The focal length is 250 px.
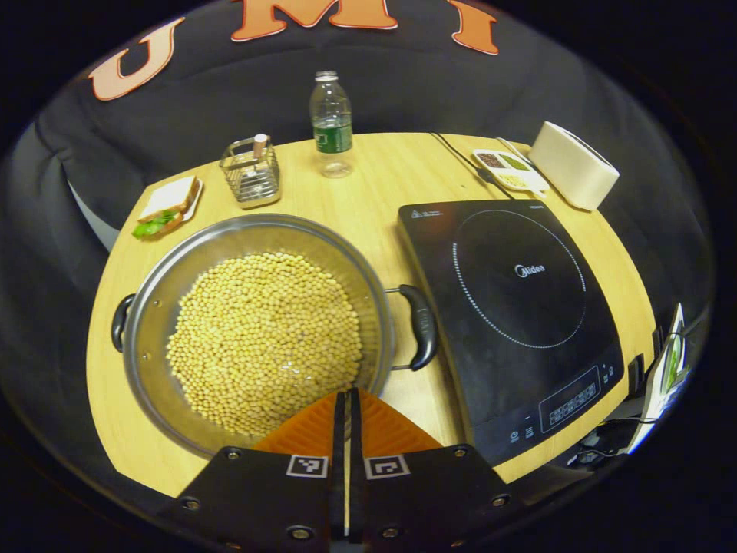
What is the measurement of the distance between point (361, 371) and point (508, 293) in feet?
0.552

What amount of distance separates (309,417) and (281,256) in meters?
0.218

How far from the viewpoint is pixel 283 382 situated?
0.211 m

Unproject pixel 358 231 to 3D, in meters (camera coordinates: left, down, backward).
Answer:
(0.012, -0.070, -0.330)

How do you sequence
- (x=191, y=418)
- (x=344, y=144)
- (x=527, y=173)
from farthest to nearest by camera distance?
(x=527, y=173), (x=344, y=144), (x=191, y=418)

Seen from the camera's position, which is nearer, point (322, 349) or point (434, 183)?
point (322, 349)

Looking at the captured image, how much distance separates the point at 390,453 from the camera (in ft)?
0.235

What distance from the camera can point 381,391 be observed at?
16.1 centimetres

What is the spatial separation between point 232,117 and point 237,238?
0.485m

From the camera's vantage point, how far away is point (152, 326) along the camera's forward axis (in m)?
0.192

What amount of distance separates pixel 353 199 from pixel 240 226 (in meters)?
0.187

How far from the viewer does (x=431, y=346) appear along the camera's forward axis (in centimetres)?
17.8

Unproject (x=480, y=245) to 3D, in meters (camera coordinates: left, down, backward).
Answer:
(-0.126, -0.039, -0.252)

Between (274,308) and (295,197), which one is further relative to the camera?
(295,197)

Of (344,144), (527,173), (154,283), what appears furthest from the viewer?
(527,173)

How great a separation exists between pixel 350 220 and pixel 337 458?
12.73 inches

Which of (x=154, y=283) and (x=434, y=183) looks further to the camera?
(x=434, y=183)

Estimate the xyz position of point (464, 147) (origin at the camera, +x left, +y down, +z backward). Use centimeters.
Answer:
(-24.7, -35.6, -49.3)

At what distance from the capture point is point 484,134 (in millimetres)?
590

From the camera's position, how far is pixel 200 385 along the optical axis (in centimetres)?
19.3

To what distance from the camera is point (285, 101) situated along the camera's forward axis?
432 millimetres

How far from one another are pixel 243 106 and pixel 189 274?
518 mm

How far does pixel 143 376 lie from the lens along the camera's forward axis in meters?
0.149
